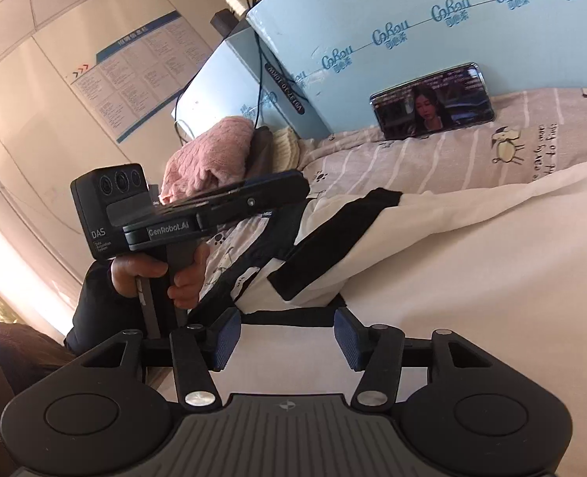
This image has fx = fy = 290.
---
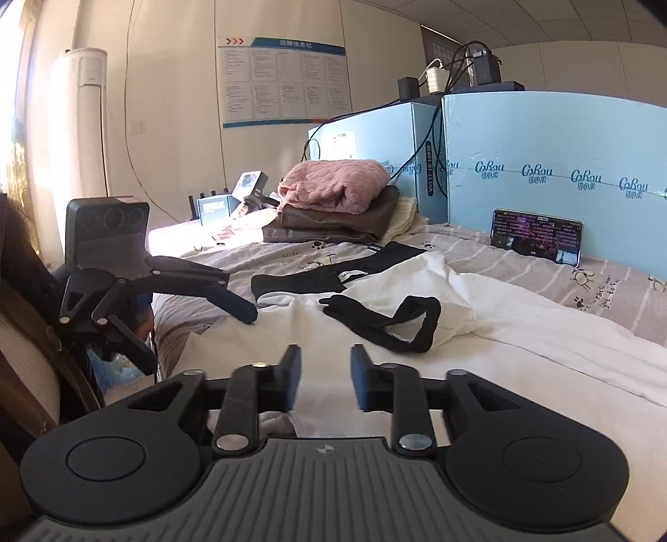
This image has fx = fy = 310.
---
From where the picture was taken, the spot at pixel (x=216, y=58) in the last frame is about 179.3 cm away.
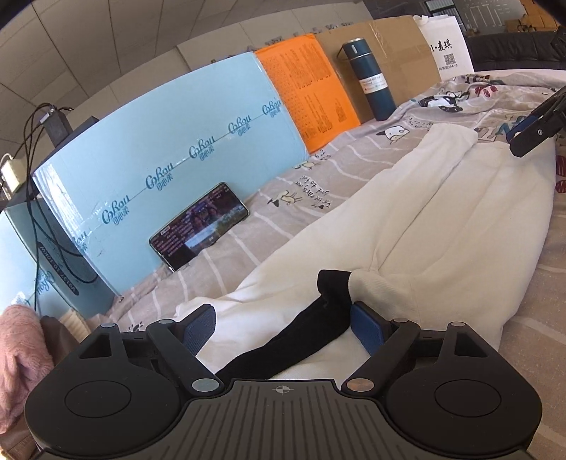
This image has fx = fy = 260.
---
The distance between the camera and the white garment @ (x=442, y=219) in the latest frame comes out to 17.9 cm.
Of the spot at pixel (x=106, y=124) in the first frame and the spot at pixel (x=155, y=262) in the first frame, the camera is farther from the spot at pixel (x=106, y=124) in the first frame.
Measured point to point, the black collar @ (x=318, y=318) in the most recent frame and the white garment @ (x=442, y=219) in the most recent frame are 12.3 cm apart.
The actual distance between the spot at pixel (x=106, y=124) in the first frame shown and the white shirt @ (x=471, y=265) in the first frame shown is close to 235.7 cm.
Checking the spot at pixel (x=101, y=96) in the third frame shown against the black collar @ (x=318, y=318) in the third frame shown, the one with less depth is the black collar @ (x=318, y=318) in the third frame shown.
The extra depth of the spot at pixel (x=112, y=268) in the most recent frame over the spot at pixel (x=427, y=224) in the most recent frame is 15.8 cm.
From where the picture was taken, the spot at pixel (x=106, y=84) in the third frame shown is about 272.6 cm away.
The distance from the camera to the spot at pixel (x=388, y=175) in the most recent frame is 25.5 cm.
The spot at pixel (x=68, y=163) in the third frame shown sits 27.9 cm from the camera.
